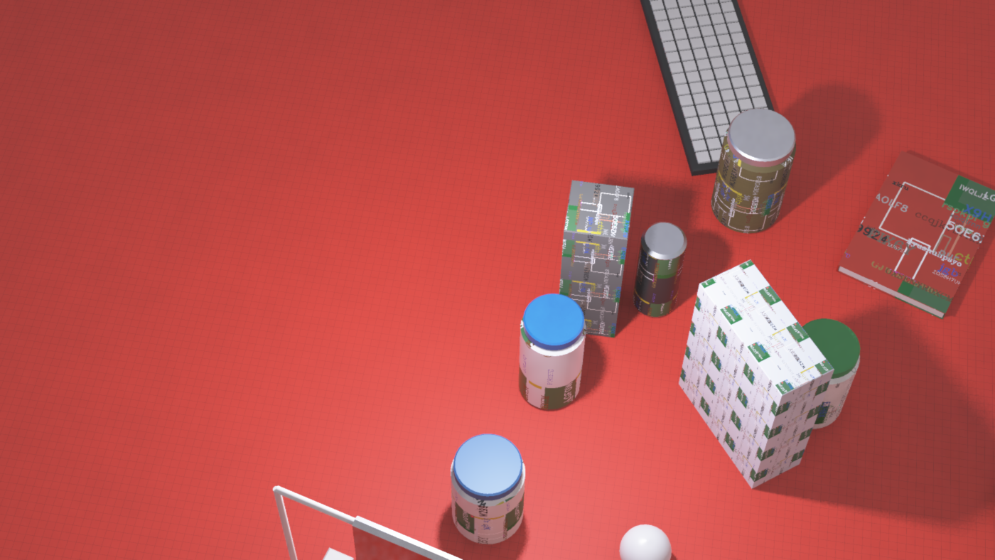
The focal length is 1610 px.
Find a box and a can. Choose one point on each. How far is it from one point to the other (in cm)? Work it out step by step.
Box: pixel (595, 251), depth ~ 179.9 cm
Can: pixel (659, 268), depth ~ 186.9 cm
Gap in the image plane ~ 8.0 cm
Depth gap = 186.9 - 179.9 = 7.0 cm
Distance = sqrt(gap in the image plane**2 + depth gap**2) = sqrt(8.0**2 + 7.0**2) = 10.6 cm
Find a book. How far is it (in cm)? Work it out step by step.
Location: (920, 234)
Edges: (869, 208), (972, 259)
Span in the image = sqrt((972 - 869)**2 + (259 - 208)**2) = 115 px
True span ~ 14.0 cm
Depth = focal length * true span / span in the image = 1610 * 14.0 / 115 = 196.0 cm
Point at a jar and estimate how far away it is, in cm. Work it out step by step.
Location: (551, 351)
Edges: (520, 350), (583, 352)
Span in the image = sqrt((583 - 520)**2 + (352 - 350)**2) = 63 px
True span ~ 7.1 cm
Depth = focal length * true span / span in the image = 1610 * 7.1 / 63 = 181.4 cm
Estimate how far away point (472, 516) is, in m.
1.738
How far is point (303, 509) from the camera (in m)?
1.820
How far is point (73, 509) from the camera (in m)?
1.818
